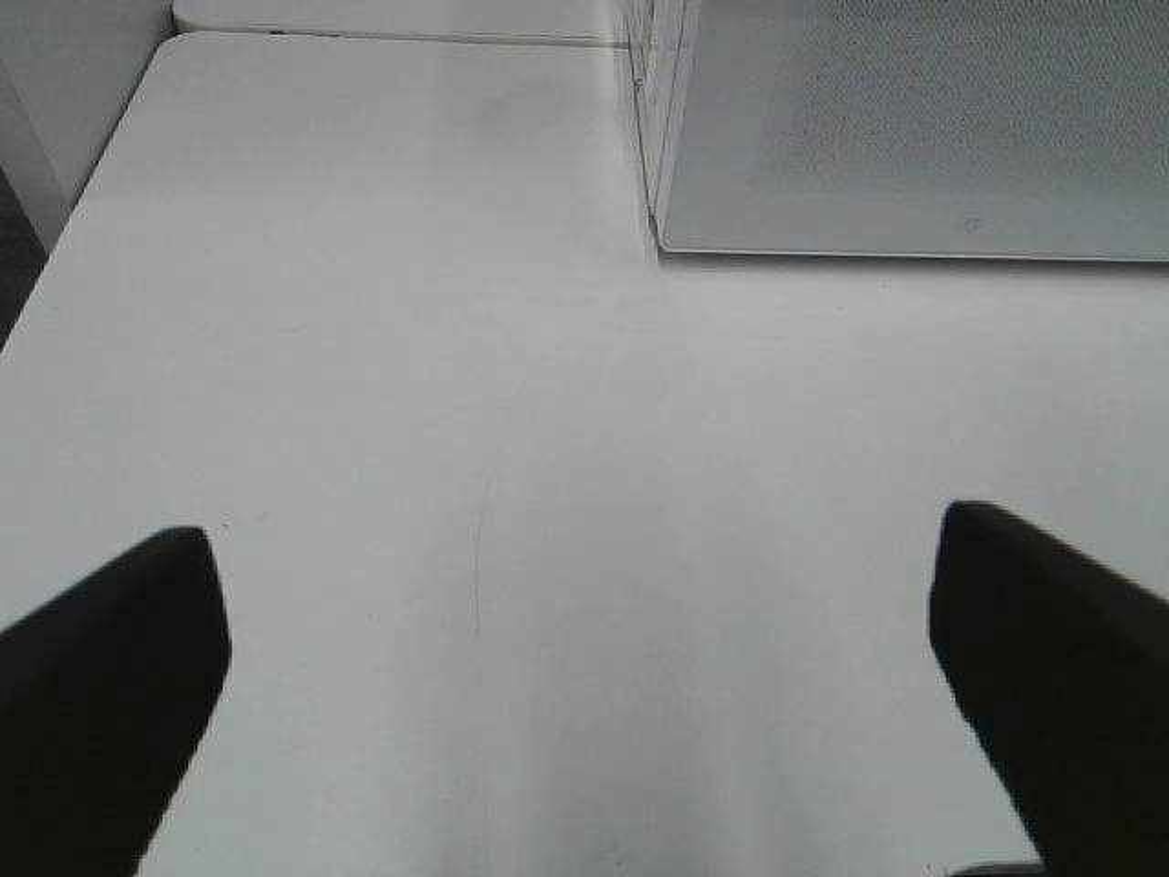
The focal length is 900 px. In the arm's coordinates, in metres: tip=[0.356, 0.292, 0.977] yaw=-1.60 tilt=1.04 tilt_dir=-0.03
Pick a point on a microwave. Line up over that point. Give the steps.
Microwave: pixel (996, 128)
Spot straight below the gripper: below the picture
Offset right in the picture ≈ 0.218 m
Offset up in the picture ≈ 0.351 m
Picture right, in the arm's axes = (cos(yaw), sin(yaw)) = (cos(-1.60), sin(-1.60)) = (-0.029, -1.000)
Picture up, in the arm's axes = (-sin(yaw), cos(yaw)) = (1.000, -0.029)
Move = offset right * picture right + offset up * picture up = 0.218 * (-0.029, -1.000) + 0.351 * (1.000, -0.029) = (0.345, -0.228) m
Goal = tip + move = (0.356, 0.292) + (0.345, -0.228) = (0.701, 0.064) m
Length of the move = sqrt(0.345^2 + (-0.228)^2) = 0.414 m
Lined up before moving (within 0.02 m)? 0.414 >= 0.02, so no
